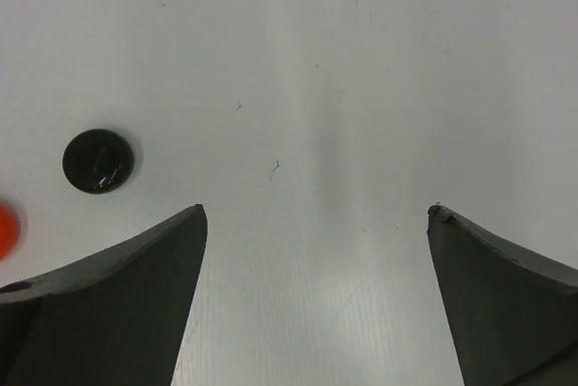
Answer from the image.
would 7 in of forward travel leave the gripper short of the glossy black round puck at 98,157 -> no
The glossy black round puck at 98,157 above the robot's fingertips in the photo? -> Yes.
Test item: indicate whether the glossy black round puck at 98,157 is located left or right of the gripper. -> Easy: left.
